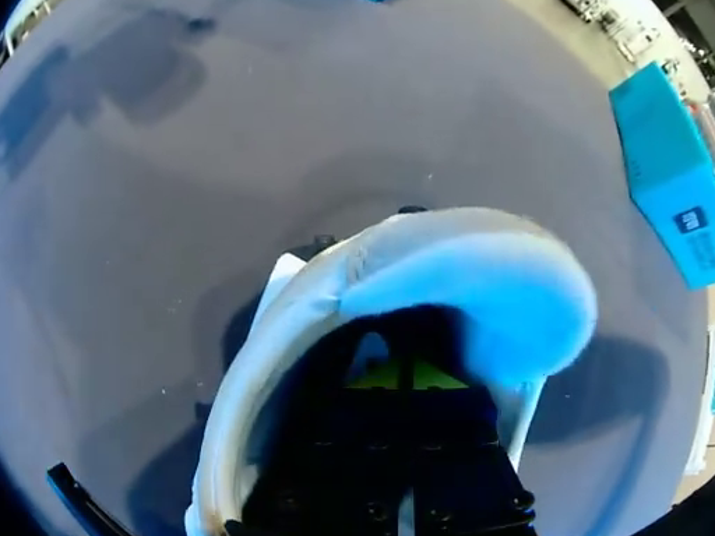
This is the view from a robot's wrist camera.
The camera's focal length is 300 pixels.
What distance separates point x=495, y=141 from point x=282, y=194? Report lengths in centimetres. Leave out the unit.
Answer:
17.0
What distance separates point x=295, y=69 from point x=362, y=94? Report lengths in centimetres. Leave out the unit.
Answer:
5.3
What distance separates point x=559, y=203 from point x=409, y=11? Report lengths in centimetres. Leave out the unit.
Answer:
25.3
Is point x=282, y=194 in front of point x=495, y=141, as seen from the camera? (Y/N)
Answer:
Y
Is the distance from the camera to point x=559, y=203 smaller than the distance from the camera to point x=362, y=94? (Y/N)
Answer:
N
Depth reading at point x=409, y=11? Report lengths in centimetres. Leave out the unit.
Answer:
22.0
